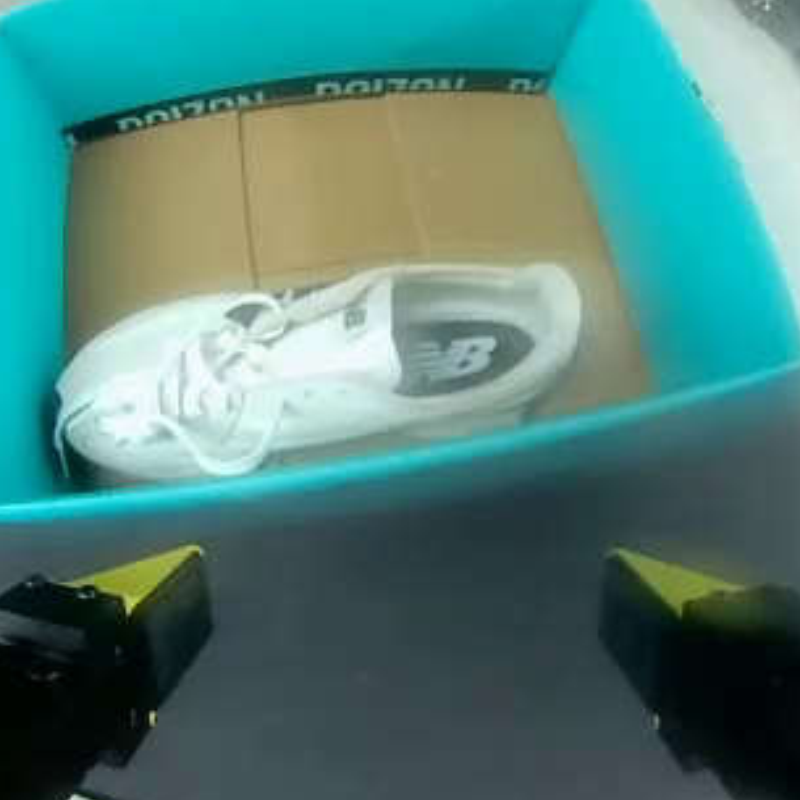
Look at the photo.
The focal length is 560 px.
Question: How much jaw opening does the shoe located at column 211, row 384 require (cm)?
Answer: around 7.1 cm

Question: From where this photo was taken, how far away is the shoe located at column 211, row 384 (cm)?
Answer: around 25.3 cm

